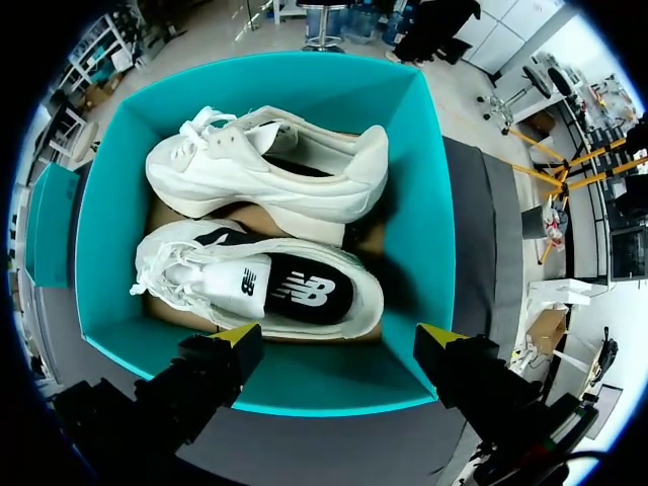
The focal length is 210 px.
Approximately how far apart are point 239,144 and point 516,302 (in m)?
0.480

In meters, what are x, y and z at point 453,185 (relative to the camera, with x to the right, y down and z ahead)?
(0.177, -0.100, 0.291)

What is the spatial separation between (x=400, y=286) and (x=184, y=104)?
0.336m

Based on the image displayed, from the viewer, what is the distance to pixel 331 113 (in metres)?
0.225

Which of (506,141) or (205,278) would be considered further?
(506,141)

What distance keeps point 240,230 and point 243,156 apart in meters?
0.109

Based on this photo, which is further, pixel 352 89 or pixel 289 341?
pixel 289 341

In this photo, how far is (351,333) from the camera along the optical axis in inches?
5.78

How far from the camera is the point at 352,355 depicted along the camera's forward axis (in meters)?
0.207

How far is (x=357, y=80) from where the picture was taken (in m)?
0.166

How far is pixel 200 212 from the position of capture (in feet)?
0.644

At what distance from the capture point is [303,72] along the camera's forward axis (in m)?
0.154

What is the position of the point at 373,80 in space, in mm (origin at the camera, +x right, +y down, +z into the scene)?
(33, -171, 164)

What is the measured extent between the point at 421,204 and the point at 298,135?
0.402 feet

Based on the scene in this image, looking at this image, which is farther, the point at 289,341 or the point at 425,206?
the point at 289,341

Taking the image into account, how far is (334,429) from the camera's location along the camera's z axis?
0.781ft

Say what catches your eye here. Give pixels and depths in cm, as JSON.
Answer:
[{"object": "shoebox", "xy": [425, 203], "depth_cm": 15.5}]

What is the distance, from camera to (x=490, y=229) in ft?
0.968
